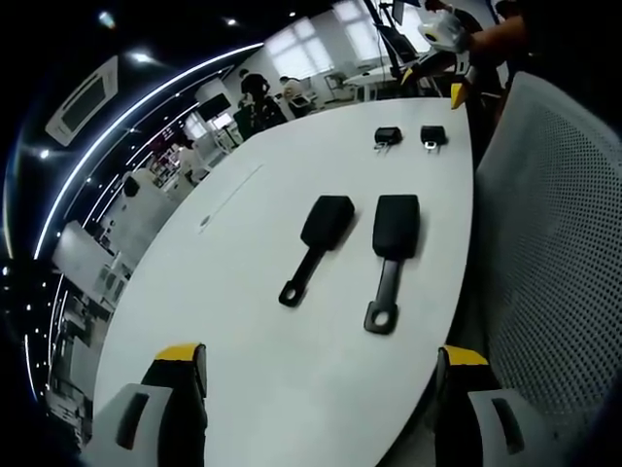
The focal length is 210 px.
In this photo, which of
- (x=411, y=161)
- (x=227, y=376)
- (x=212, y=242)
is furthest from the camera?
(x=212, y=242)

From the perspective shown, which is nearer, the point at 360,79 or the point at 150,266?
the point at 150,266

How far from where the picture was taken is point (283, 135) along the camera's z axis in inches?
26.52

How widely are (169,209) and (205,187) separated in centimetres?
62.2

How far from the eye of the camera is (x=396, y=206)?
21.3 centimetres

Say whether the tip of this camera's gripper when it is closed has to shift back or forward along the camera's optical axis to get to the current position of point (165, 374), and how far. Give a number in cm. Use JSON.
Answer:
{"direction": "back", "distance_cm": 6.0}

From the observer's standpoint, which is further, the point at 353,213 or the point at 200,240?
the point at 200,240

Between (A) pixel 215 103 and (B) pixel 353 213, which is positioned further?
(A) pixel 215 103

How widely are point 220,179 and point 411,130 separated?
653mm

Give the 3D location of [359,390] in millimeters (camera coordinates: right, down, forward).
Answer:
(35, 124, 146)

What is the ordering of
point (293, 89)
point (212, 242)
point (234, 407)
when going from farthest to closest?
point (293, 89) → point (212, 242) → point (234, 407)

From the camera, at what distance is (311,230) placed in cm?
26.0

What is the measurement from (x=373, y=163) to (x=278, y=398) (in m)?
0.368

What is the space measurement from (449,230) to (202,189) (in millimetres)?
850

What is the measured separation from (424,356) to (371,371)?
0.048 meters

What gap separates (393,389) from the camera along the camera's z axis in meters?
0.135

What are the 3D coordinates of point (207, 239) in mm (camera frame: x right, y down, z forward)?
(-256, -18, 421)

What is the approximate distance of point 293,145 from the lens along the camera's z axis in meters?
0.552

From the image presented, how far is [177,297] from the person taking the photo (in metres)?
0.346

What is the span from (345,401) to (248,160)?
734 mm

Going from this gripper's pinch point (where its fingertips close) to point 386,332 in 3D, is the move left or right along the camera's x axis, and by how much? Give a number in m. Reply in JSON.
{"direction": "right", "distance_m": 0.057}

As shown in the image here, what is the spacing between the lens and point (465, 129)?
0.970ft

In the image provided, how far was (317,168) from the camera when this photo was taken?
0.395m

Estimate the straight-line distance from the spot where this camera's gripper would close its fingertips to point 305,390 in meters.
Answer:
0.093

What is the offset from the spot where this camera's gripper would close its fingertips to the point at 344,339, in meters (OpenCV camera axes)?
(0.020, 0.028, 0.066)

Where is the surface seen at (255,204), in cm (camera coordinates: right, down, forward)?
(-13.6, -9.1, 41.3)

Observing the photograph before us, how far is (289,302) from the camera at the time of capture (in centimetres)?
22.8
